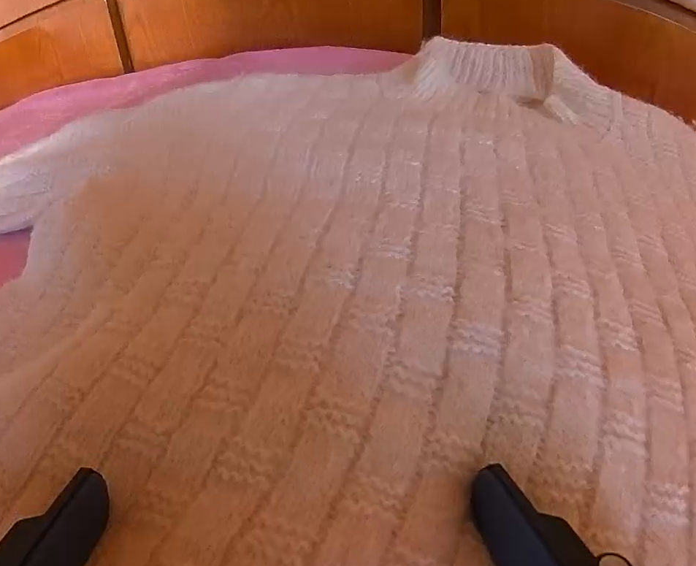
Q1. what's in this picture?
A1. a pale knit sweater is laid out flat on a pink surface, with wooden panels behind it and two dark gripper fingers at the bottom.

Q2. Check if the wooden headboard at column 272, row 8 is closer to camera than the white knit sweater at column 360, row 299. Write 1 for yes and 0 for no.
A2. 0

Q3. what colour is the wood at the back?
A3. it's an orangey brown.

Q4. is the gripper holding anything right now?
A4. nothing clearly gripped

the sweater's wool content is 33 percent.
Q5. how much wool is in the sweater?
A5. it's 33 percent wool.

